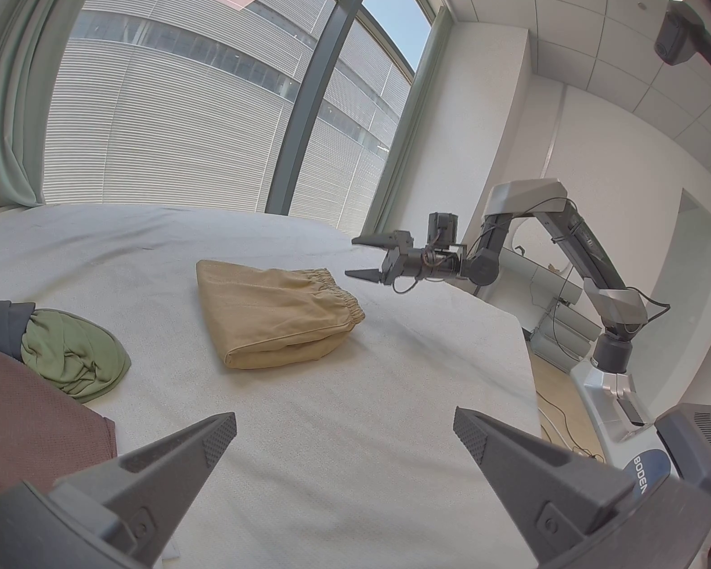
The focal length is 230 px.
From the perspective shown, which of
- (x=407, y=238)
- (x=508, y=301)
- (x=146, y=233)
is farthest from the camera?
(x=508, y=301)

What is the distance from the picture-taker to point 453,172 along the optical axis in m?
1.849

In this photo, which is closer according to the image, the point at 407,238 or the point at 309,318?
the point at 309,318

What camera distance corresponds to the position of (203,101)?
82.9cm

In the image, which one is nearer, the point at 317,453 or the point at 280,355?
the point at 317,453

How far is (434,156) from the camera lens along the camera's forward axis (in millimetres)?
1887

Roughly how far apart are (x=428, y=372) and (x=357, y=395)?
0.530 feet

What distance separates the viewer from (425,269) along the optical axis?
408 millimetres

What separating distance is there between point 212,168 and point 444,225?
123.5cm

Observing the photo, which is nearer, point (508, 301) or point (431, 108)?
point (431, 108)

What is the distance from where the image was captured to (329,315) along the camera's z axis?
360 mm

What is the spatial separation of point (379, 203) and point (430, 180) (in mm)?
505

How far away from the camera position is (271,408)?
0.721 feet

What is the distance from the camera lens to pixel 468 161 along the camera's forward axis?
1.776m

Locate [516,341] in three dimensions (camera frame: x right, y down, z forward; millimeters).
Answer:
(570, 194, 716)

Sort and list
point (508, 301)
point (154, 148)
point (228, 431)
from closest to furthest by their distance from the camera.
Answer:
point (228, 431), point (154, 148), point (508, 301)

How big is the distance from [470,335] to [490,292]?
2.130m

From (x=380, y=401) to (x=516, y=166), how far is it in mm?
2872

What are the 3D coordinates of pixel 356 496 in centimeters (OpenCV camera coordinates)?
(0.4, 18.9, 16.1)

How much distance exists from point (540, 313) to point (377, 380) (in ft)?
8.946

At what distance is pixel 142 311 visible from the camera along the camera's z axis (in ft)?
0.829

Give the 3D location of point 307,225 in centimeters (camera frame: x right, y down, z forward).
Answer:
(-27.4, -34.5, 132.5)

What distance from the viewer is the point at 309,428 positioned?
8.51 inches
